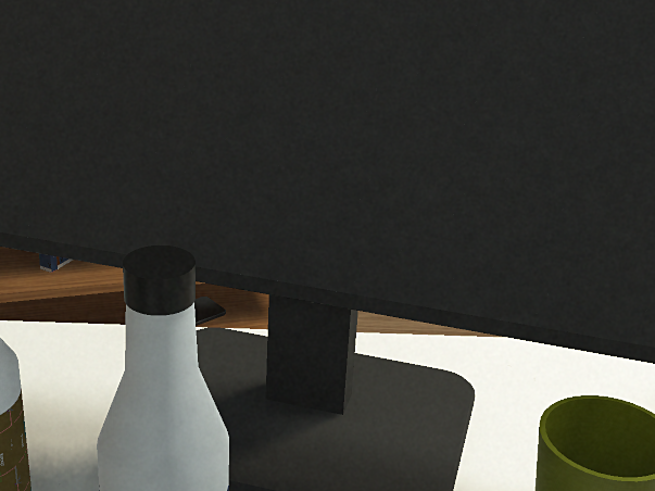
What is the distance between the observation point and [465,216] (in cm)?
62.5

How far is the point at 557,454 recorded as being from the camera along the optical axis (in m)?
0.530

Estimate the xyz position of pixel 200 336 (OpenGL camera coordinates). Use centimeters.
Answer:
(-9.6, -6.8, -80.0)

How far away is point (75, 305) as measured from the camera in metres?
1.978

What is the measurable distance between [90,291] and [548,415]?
132.8 cm

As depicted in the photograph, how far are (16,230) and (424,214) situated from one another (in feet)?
0.912

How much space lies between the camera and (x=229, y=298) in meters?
2.034

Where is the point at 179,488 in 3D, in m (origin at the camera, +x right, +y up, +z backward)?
(-0.064, -0.105, -0.460)

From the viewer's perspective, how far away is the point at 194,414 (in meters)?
0.460

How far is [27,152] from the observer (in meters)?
0.682

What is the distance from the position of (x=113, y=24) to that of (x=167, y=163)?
90mm

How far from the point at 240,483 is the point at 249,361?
135mm

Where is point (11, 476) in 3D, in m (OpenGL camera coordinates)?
(-0.175, -0.128, -0.585)

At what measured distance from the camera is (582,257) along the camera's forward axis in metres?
0.618

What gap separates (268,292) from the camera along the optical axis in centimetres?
68.3

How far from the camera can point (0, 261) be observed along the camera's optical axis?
6.023 ft
